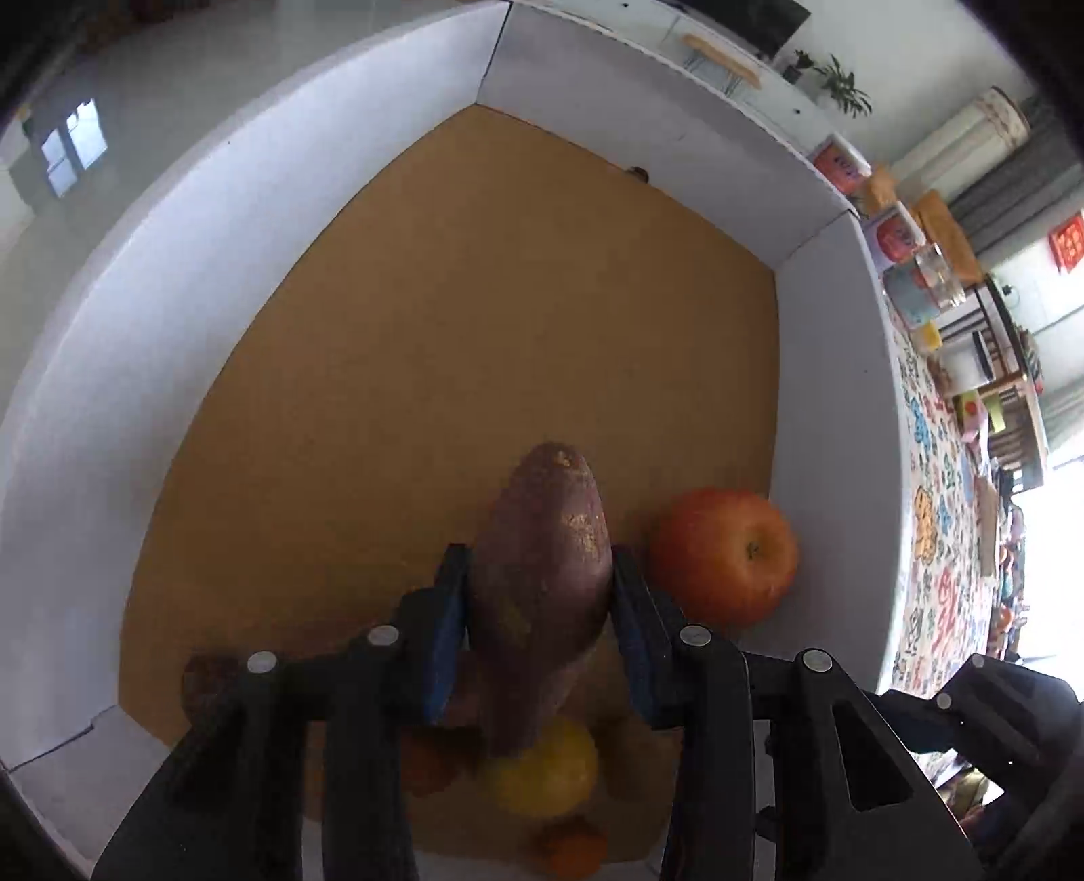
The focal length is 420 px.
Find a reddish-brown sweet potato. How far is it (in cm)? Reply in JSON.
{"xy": [540, 561], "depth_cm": 8.9}
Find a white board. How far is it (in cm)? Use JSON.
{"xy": [216, 228], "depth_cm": 9.5}
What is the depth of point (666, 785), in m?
0.159
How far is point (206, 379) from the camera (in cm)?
13.4
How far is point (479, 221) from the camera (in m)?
0.206
